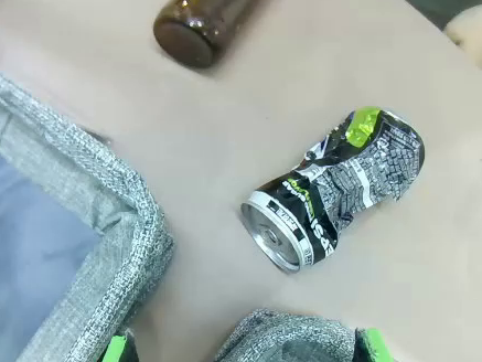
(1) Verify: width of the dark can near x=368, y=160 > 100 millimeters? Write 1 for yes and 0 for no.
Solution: 0
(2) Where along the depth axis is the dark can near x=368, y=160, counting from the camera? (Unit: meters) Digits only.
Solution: 0.247
